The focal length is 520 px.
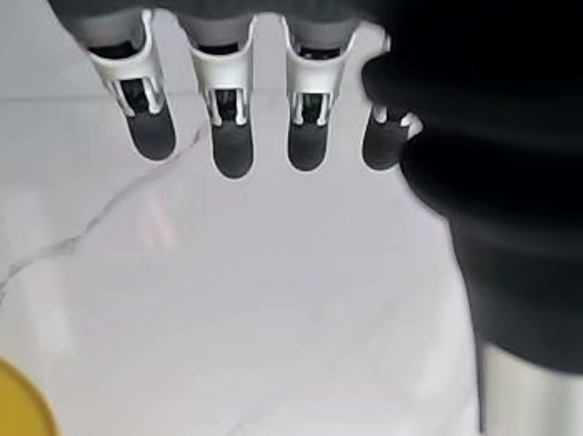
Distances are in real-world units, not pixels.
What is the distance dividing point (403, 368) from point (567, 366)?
3.038 ft

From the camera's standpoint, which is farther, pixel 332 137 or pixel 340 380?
pixel 340 380

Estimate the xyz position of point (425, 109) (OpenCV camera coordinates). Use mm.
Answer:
(17, -14, 66)

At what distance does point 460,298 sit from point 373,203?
0.995 ft

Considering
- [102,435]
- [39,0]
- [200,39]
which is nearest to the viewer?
[200,39]

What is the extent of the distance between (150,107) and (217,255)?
1.777ft

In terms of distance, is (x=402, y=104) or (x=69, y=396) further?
(x=69, y=396)

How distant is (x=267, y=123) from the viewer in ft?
2.043

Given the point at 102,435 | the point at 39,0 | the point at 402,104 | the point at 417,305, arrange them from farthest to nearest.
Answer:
the point at 417,305 > the point at 102,435 > the point at 39,0 > the point at 402,104

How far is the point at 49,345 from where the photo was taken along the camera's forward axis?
64.1cm

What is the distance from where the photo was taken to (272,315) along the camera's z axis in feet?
2.491

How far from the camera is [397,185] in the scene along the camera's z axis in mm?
739

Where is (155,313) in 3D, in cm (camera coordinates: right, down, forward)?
(-17.8, 12.6, 68.0)

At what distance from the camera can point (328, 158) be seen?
676 mm

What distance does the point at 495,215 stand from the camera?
2.44 inches

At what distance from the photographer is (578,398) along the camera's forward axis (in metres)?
0.067

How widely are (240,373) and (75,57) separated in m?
0.490

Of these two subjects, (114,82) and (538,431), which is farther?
(114,82)

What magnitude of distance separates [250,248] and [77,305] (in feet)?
0.730

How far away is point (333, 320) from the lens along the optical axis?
811 mm

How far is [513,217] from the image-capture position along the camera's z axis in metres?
0.060

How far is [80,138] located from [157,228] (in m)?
0.132

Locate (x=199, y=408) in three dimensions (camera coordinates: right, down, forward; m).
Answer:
(-0.144, 0.295, 0.787)
